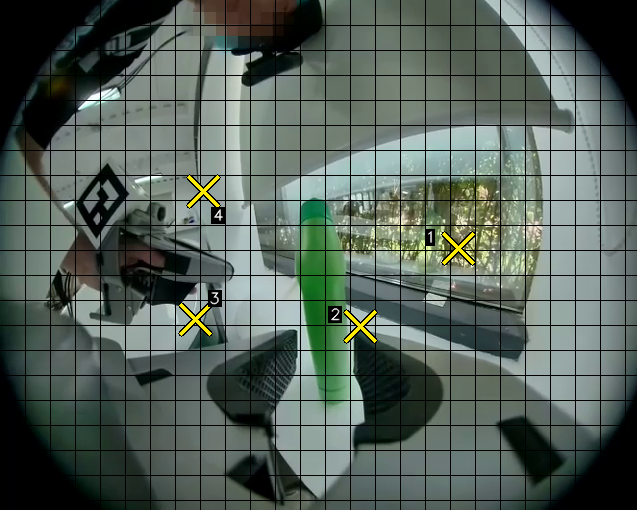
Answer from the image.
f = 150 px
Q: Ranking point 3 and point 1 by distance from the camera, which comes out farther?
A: point 1
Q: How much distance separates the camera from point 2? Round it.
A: around 27 cm
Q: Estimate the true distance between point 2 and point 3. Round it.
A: around 30 cm
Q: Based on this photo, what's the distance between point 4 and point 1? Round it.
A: around 82 cm
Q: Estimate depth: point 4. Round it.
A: around 49 cm
